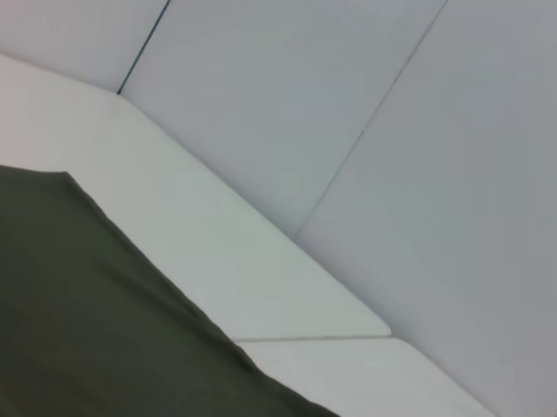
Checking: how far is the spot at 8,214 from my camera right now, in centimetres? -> The camera is 62.6 centimetres from the spot at 8,214.
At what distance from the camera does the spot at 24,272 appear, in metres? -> 0.561 metres.
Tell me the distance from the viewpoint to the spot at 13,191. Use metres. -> 0.668 metres from the camera.
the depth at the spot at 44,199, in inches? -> Somewhere near 27.1 inches.
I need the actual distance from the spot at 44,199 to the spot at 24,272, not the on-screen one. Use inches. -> The distance is about 5.5 inches.
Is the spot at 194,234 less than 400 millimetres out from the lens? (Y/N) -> N.
